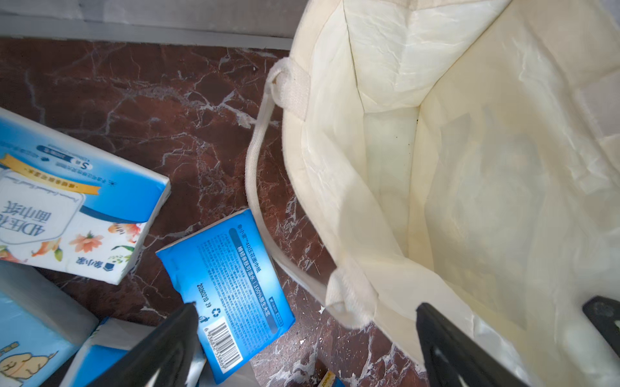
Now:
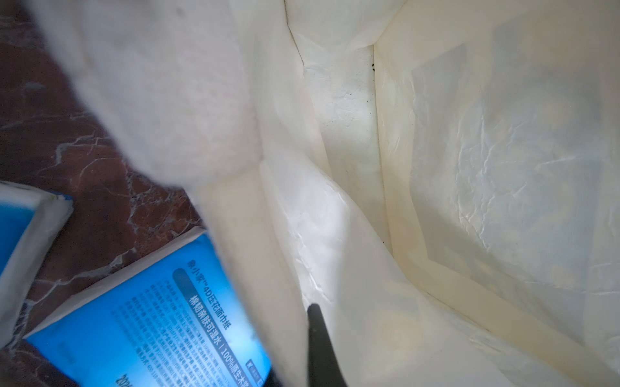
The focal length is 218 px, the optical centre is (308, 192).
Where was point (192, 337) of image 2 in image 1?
[237, 271]
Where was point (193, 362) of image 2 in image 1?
[237, 287]
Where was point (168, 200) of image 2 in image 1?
[222, 192]
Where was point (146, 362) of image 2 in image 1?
[212, 279]
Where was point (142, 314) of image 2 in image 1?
[211, 251]
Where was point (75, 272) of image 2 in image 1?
[166, 232]
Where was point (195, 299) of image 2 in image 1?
[240, 248]
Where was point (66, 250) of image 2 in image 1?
[163, 217]
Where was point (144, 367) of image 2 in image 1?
[211, 282]
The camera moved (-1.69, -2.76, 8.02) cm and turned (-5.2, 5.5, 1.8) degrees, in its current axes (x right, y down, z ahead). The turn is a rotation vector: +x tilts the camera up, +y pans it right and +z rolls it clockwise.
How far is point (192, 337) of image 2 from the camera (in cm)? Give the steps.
In image 1: (237, 271)
Lens distortion: small, but non-square pixels can throw off triangulation
Depth ≈ 13.5 cm
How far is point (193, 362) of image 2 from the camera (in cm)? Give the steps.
In image 1: (237, 287)
Lens distortion: small, but non-square pixels can throw off triangulation
Depth ≈ 13.5 cm
